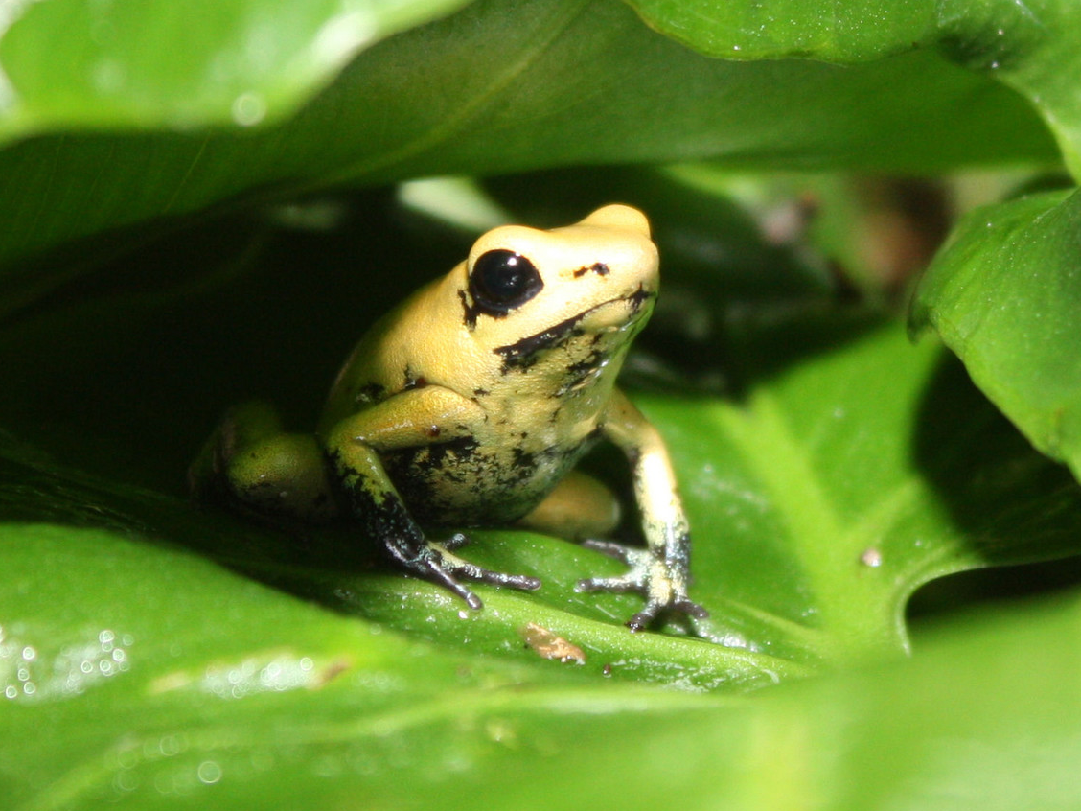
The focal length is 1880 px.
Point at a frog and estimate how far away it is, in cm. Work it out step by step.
Position in the image: (482, 418)
Edge pixels: (199, 496), (643, 326)
Size in the image = √((643 - 199)² + (496 - 326)²) = 475 px
True size ≈ 3.7 cm
Distance from the camera = focal length × true size / size in the image = 1880 × 3.7 / 475 = 14.6 cm
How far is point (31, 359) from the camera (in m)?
0.14
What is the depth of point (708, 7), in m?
0.12
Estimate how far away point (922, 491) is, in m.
0.15
